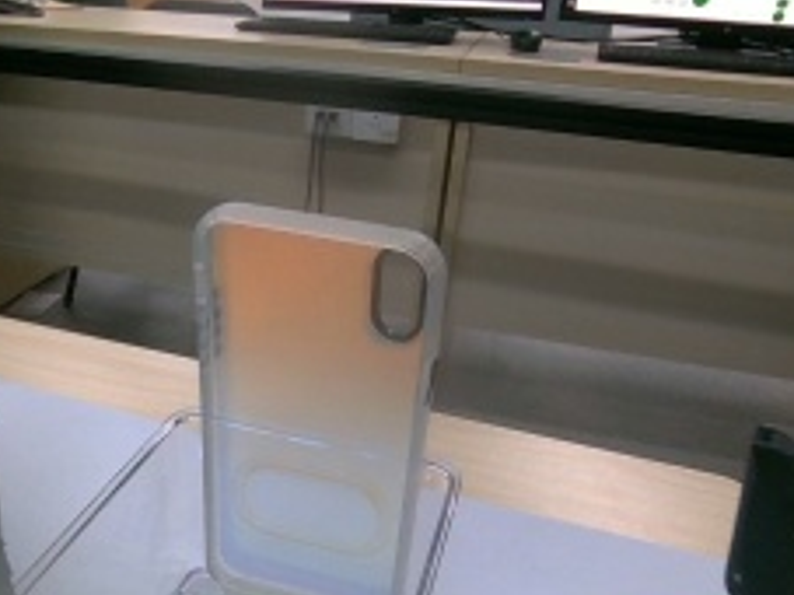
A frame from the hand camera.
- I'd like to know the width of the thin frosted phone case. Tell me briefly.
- The thin frosted phone case is roughly 7.1 cm across.
